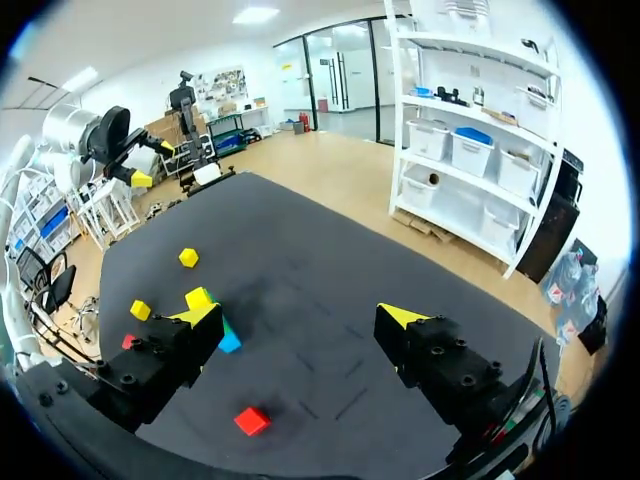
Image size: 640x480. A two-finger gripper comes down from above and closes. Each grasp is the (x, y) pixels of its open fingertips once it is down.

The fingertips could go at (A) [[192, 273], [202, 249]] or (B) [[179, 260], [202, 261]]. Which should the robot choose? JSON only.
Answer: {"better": "B", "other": "slips"}

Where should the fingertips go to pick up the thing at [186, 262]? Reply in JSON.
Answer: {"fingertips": [[180, 268], [201, 254]]}

